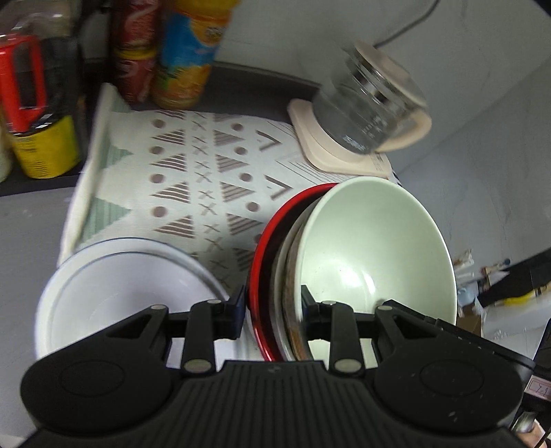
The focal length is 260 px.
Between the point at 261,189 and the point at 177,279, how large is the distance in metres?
0.17

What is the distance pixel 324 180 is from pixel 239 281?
224mm

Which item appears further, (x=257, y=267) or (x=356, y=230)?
(x=356, y=230)

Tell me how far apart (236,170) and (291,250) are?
23.5cm

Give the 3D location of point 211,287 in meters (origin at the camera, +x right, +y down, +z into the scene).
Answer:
(-0.055, 0.052, 0.226)

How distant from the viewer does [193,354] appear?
0.07m

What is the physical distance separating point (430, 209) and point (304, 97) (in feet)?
2.66

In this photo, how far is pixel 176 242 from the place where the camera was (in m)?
0.27

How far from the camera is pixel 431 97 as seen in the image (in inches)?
21.97

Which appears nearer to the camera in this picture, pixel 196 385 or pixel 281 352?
pixel 196 385

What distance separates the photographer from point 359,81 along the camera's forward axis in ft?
0.99

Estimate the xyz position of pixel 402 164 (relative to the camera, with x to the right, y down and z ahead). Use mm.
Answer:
(559, -280, 981)

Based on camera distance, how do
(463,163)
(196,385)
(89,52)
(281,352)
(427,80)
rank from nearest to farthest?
(196,385)
(281,352)
(89,52)
(427,80)
(463,163)

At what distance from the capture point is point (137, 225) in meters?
0.26

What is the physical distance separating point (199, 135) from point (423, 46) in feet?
1.67

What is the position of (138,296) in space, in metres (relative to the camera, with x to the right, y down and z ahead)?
(-0.130, 0.064, 0.218)

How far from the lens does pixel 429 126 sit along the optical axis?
1.219 ft

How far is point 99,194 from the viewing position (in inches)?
9.64

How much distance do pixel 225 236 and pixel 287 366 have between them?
0.25m

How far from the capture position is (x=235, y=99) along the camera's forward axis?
38.5 cm

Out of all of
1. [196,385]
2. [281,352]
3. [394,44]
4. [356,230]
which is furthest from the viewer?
[394,44]

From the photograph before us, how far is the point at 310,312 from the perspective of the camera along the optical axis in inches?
4.32

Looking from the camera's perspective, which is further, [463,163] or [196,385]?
[463,163]
